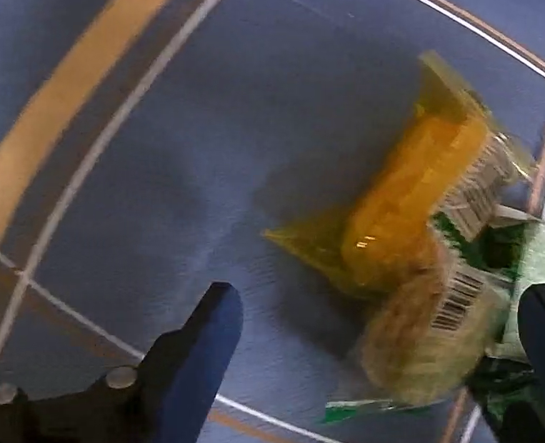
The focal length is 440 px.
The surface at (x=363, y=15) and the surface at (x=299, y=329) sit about sixteen centimetres from each other.
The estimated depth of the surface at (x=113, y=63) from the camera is nineteen centimetres.
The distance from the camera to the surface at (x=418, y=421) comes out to seventeen centimetres.
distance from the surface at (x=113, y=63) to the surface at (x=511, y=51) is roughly twenty-one centimetres
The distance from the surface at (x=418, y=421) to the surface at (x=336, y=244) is nine centimetres.
